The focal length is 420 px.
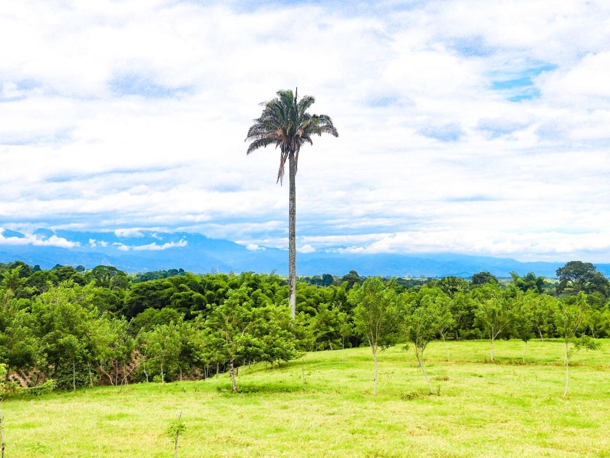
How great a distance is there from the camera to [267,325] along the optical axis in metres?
37.3

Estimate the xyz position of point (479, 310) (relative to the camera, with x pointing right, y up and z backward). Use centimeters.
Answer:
(2609, -1218, -6326)

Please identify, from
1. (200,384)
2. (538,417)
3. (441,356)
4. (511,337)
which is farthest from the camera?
(511,337)

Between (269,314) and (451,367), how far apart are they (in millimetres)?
22360

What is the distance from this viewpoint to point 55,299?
4728 centimetres

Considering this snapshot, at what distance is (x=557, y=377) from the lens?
1550 inches

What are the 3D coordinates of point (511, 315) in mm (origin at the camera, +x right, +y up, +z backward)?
(26739, -11264, -54638)

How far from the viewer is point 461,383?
3535 cm

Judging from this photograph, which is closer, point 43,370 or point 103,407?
point 103,407

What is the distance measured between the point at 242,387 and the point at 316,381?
6.84 metres

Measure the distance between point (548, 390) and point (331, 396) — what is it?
16.5m

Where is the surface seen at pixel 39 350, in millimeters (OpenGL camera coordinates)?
(-24116, -11098, -37862)

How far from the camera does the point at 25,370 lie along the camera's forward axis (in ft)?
134

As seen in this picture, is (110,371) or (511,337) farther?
(511,337)

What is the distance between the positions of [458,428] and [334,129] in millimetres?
36900

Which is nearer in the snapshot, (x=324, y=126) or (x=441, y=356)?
(x=324, y=126)

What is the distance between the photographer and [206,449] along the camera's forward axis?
18009 mm

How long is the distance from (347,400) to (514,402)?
10936 millimetres

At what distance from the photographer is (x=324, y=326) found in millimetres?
75479

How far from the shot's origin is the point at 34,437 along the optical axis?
20.2 m

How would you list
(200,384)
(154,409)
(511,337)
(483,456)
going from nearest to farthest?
(483,456) < (154,409) < (200,384) < (511,337)

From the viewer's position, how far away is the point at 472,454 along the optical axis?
16547 mm

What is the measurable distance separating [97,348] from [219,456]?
1174 inches
